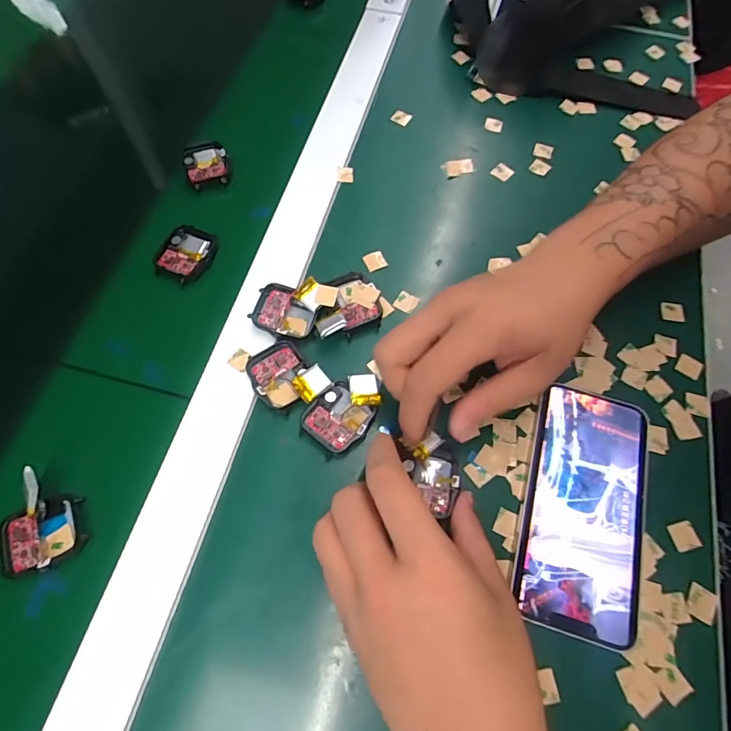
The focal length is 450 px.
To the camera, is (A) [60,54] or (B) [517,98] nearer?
(B) [517,98]

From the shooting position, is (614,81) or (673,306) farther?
(614,81)

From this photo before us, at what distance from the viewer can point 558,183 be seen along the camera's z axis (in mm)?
388

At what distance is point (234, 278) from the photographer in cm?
33.6

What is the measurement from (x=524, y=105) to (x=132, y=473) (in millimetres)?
458

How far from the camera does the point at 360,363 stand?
32.5cm

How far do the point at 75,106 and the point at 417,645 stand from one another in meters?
1.460

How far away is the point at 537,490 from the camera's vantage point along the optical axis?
27.6 centimetres

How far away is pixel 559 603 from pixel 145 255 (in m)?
0.363

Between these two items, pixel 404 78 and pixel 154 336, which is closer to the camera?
pixel 154 336

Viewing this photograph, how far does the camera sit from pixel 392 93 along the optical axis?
0.442 m

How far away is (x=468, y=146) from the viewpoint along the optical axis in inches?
15.94

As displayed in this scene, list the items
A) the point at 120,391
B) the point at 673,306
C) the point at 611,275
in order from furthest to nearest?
the point at 673,306 → the point at 120,391 → the point at 611,275

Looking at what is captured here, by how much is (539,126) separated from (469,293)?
27.2cm

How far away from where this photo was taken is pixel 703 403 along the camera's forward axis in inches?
12.27

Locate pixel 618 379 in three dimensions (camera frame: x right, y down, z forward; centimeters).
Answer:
(17.8, 1.0, 31.5)

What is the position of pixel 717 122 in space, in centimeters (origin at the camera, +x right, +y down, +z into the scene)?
(23.1, -15.9, 29.5)

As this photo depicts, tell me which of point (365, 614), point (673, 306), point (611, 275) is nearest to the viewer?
point (365, 614)

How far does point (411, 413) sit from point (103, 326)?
0.784 feet

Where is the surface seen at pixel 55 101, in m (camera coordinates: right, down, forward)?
(-0.770, -0.655, 1.116)

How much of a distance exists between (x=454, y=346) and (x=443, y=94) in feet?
1.077

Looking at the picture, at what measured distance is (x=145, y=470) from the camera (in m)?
0.284

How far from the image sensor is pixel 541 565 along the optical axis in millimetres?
257
